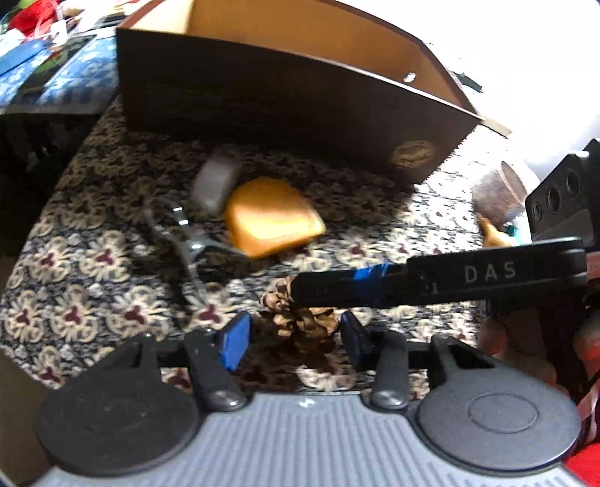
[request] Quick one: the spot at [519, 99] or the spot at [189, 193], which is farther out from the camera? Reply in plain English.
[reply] I'd go with the spot at [519, 99].
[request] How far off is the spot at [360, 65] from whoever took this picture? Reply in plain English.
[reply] The depth is 32.8 cm.
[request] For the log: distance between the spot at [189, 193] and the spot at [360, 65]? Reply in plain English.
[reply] Around 30.3 cm, point to point.
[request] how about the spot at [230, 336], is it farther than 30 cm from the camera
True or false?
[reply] false
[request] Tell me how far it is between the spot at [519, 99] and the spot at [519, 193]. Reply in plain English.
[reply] I'd say 63.3 cm.
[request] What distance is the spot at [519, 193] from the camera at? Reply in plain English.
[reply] Close to 31.5 cm.
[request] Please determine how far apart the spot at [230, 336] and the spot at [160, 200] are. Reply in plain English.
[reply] It's about 13.1 cm.
